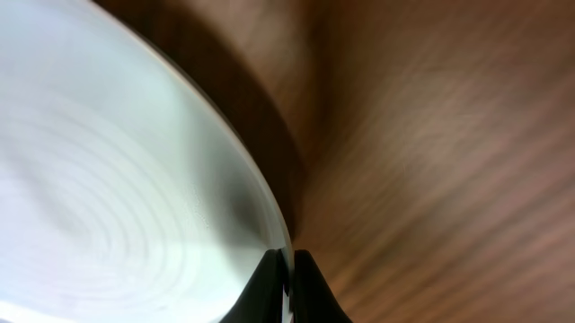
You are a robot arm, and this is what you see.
Question: From this vantage point, how far off is the surface at 137,58?
1. 4 cm
2. 2 cm
3. 7 cm
4. 13 cm
Answer: 3.

Question: Depth estimate for the surface at 320,234, please.
1. 20 cm
2. 10 cm
Answer: 2.

Question: Give the depth of the surface at 504,109 relative to the camera.
1. 5 cm
2. 7 cm
Answer: 2.

